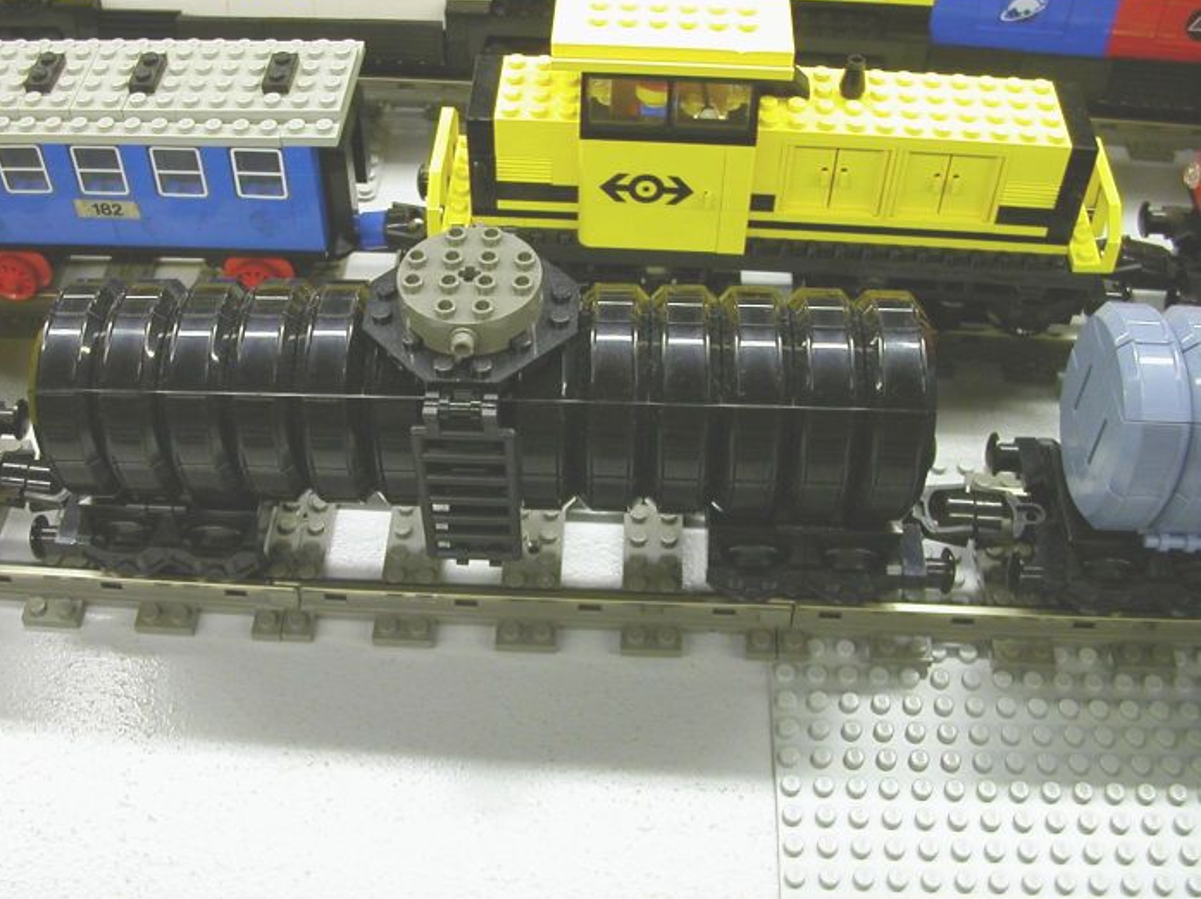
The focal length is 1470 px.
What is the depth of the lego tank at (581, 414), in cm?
36.0
